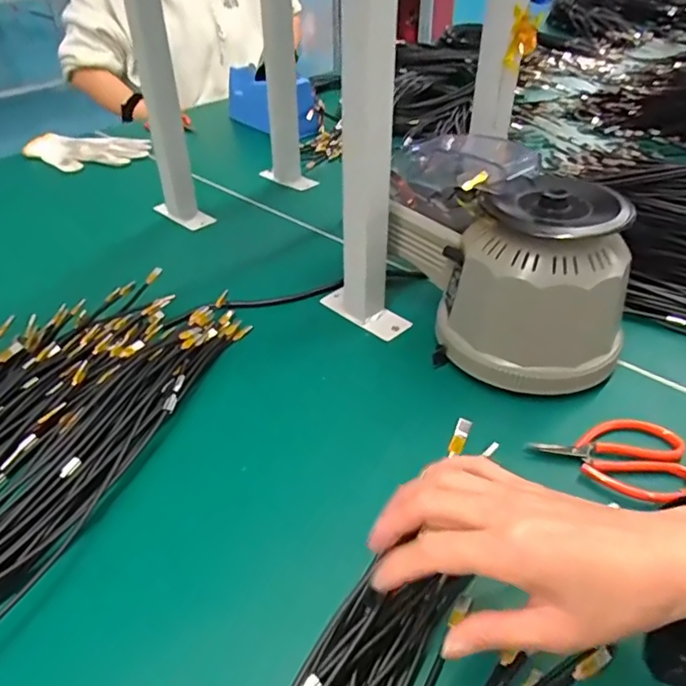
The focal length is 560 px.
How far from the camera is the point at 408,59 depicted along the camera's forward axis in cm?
148.2

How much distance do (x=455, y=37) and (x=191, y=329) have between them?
1.526 meters

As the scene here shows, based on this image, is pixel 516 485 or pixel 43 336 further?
pixel 43 336

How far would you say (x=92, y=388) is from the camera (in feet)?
1.578

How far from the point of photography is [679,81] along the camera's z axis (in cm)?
106.5

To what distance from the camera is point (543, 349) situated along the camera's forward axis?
0.447 m

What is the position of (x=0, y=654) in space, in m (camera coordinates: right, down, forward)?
(-0.204, 0.186, 0.335)

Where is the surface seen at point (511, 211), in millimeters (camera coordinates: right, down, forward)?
(129, -101, 431)

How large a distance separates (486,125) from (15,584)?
1.815 ft

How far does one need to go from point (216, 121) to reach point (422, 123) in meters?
0.420

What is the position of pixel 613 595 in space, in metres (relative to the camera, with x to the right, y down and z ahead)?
(0.119, 0.111, 0.247)

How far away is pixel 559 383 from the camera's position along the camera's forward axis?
1.513ft

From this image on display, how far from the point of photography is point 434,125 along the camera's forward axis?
0.978 meters

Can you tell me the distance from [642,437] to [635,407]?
0.073 meters

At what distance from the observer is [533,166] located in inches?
18.71

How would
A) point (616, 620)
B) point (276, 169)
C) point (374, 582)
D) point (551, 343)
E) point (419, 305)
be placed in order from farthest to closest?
point (276, 169), point (419, 305), point (551, 343), point (374, 582), point (616, 620)

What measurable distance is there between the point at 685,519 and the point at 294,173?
28.96 inches

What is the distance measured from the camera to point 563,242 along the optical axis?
0.418m

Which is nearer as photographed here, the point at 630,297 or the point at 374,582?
the point at 374,582

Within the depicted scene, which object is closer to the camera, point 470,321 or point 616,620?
point 616,620

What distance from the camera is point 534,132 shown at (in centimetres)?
101.7

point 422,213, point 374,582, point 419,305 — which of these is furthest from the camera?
point 419,305

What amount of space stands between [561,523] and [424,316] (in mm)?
325
